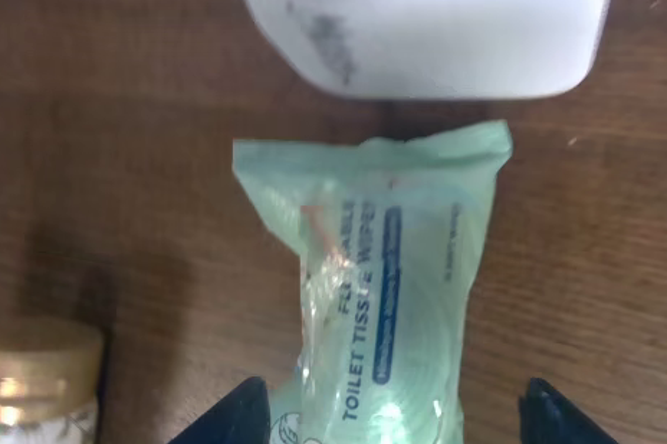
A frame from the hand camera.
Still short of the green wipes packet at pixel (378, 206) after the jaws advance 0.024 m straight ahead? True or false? true
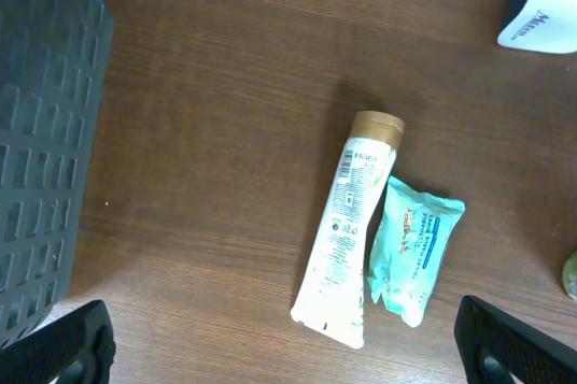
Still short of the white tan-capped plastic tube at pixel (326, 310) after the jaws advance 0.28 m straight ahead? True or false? false
